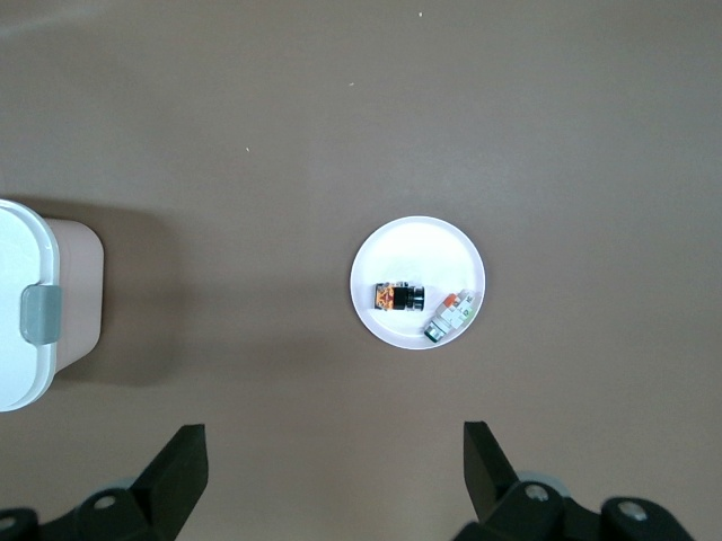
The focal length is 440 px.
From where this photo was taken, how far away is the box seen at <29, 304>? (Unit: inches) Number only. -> 18.5
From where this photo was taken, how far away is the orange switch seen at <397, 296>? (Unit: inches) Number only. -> 23.2
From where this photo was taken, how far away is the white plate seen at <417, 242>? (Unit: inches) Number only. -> 23.9
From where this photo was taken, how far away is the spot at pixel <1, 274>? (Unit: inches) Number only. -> 18.4
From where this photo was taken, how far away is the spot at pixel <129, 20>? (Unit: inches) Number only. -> 23.1
